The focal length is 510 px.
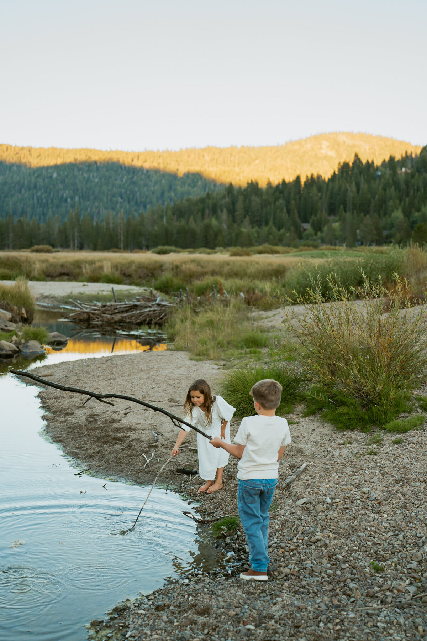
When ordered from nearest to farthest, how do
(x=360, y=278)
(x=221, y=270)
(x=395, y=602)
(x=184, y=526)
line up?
(x=395, y=602), (x=184, y=526), (x=360, y=278), (x=221, y=270)

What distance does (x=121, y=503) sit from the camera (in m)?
5.01

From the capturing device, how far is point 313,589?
3.31 meters

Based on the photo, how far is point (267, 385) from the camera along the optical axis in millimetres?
3484

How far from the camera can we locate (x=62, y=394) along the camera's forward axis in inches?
377

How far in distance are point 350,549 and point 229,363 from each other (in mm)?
6833

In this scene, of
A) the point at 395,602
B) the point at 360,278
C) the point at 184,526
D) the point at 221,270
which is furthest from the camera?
the point at 221,270

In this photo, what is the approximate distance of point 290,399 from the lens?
7.43 m

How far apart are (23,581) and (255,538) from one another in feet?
5.70

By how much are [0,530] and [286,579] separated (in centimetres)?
254

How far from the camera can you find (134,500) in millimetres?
5102

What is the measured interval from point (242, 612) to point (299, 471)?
2.21m

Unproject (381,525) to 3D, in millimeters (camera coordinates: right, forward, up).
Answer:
(1313, 3947, -1599)

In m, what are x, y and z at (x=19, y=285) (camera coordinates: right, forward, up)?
(-7.35, 19.17, 1.34)

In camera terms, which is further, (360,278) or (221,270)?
(221,270)

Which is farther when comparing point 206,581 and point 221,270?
point 221,270

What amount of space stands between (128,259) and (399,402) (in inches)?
1259

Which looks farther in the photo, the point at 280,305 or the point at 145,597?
the point at 280,305

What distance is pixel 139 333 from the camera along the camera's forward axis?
1820 centimetres

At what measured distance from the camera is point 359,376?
595 centimetres

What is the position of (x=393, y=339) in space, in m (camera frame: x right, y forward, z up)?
(2.27, 6.40, -0.25)

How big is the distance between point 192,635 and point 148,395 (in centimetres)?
581

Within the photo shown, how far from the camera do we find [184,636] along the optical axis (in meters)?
2.94
